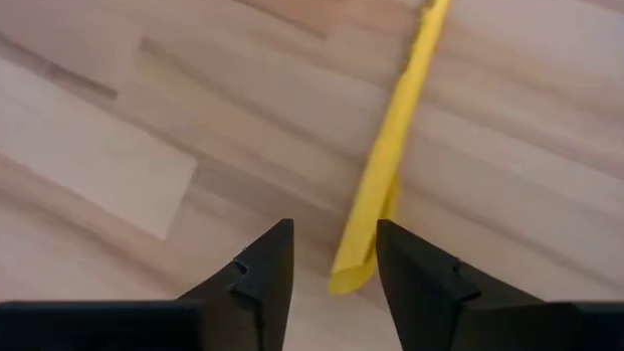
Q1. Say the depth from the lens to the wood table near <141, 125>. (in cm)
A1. About 15.1 cm.

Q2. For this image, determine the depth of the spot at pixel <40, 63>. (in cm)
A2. About 15.9 cm.

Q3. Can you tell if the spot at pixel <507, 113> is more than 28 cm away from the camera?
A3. No.

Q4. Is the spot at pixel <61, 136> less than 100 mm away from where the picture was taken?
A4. No.

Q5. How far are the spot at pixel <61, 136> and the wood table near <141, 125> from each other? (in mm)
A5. About 44 mm.

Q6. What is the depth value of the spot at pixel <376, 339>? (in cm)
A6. About 13.6 cm.

